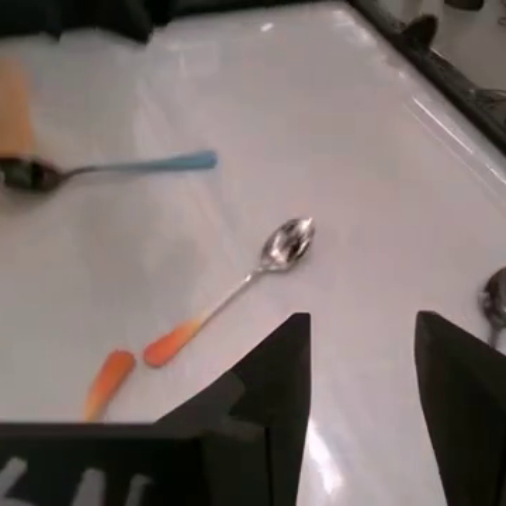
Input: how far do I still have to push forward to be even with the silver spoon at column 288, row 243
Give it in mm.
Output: 272mm
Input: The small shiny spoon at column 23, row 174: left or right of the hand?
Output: Left
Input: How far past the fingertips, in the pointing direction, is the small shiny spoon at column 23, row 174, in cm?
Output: 29.0cm
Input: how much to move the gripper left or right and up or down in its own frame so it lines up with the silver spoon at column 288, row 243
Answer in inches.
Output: Left 1.3in, then down 2.9in
